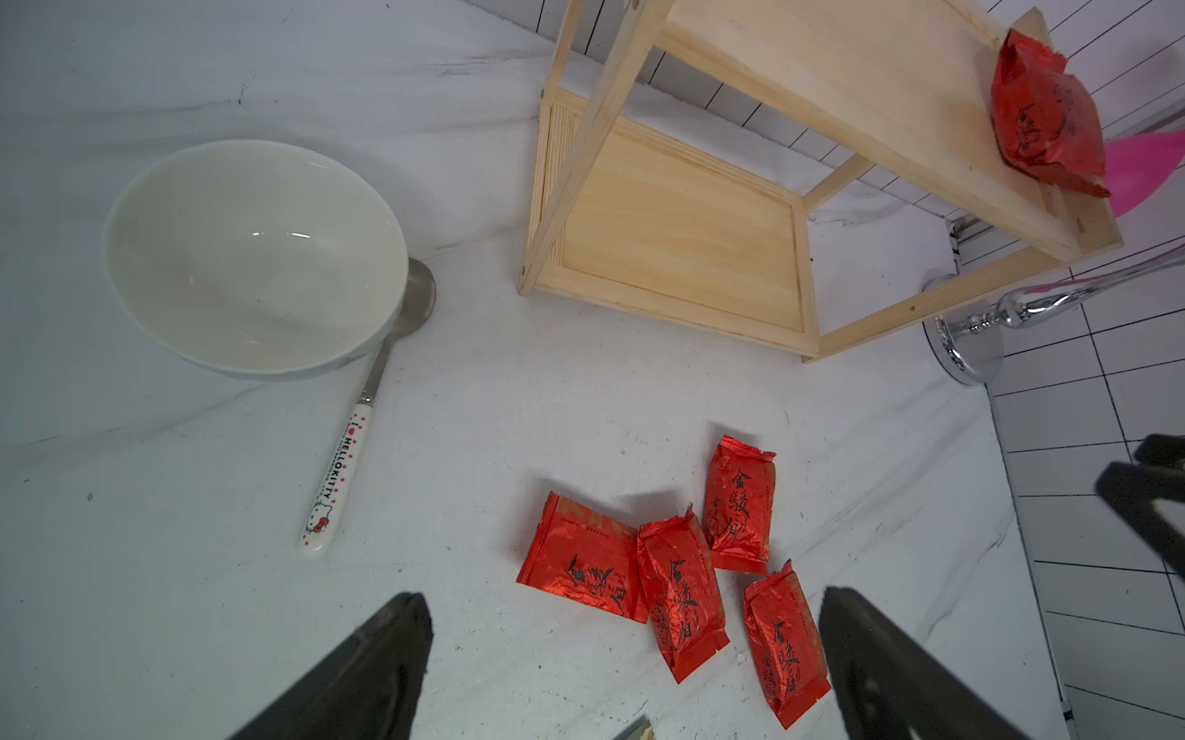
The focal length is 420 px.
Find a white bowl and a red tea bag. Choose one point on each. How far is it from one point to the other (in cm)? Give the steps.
White bowl: at (257, 250), depth ≈ 24.4 cm
Red tea bag: at (738, 502), depth ≈ 32.4 cm
Offset across the image ≈ 34.8 cm
Depth offset = 32.4 - 24.4 = 8.0 cm
Distance = √(offset across the image² + depth offset²) = √(34.8² + 8.0²) = 35.7 cm
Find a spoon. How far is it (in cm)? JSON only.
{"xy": [327, 512], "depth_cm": 23.4}
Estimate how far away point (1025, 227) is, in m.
0.22
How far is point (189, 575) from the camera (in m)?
0.21
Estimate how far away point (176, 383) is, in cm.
22.6
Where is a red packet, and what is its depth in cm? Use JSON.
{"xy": [582, 563], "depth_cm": 27.0}
